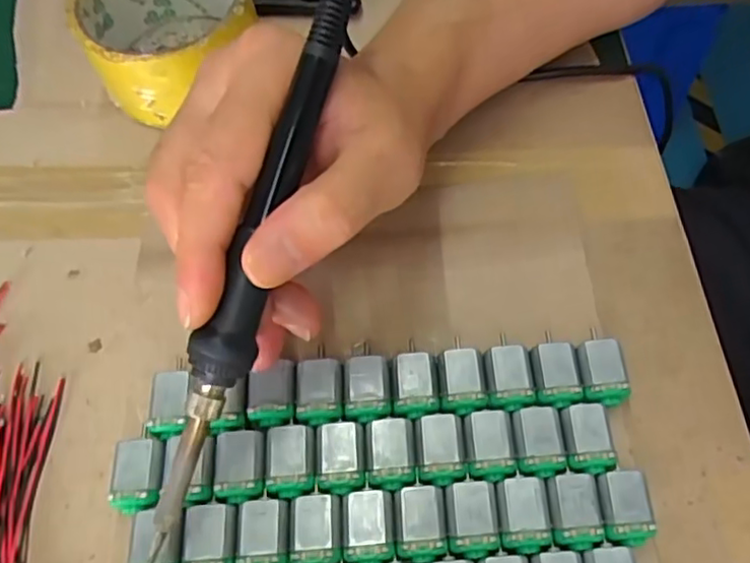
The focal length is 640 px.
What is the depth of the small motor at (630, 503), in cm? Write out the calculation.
Endpoints: (620, 468), (633, 546)
Physical size ≈ 3.0 cm
Apparent size = √((633 − 620)² + (546 − 468)²) = 79 px
Distance from the camera = focal length × physical size / apparent size = 640 × 3.0 / 79 = 24.3 cm
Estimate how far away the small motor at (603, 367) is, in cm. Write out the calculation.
Endpoints: (598, 338), (609, 406)
Physical size ≈ 2.9 cm
Apparent size = √((609 − 598)² + (406 − 338)²) = 69 px
Distance from the camera = focal length × physical size / apparent size = 640 × 2.9 / 69 = 26.9 cm
